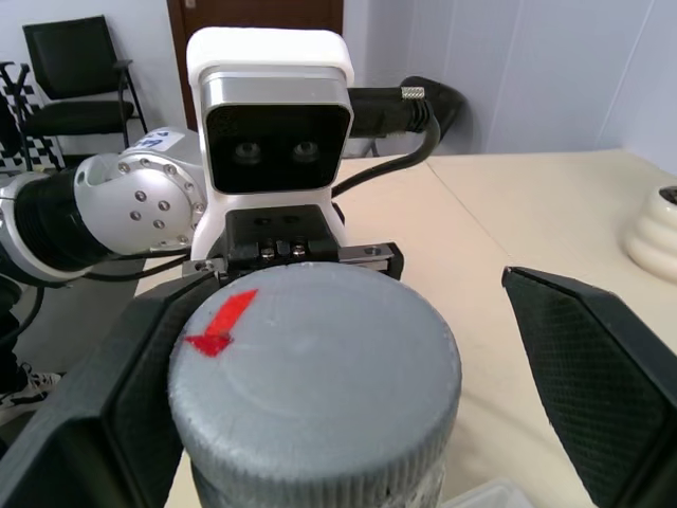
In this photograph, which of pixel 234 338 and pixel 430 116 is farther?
pixel 430 116

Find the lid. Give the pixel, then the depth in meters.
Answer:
(317, 370), 0.065 meters

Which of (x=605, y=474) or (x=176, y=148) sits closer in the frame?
(x=605, y=474)

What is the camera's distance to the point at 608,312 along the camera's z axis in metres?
0.070

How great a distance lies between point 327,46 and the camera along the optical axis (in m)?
0.127

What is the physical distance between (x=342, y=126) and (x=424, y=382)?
0.084m

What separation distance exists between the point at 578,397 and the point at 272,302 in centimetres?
5.7

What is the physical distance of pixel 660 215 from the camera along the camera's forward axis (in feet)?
1.508

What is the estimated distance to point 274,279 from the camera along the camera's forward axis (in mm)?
81

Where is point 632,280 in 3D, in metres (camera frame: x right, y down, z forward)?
(0.329, 0.034, 0.445)

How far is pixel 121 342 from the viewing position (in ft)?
0.203

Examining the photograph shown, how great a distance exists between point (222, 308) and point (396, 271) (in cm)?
10.1

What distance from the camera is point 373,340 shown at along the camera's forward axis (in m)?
0.070

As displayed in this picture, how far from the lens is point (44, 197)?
0.751 feet

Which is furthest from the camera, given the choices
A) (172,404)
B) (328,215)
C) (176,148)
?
(176,148)

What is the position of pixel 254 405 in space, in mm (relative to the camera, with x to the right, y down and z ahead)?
(-11, 23, 61)

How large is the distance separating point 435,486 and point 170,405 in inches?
1.79

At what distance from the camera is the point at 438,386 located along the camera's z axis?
6.4 centimetres
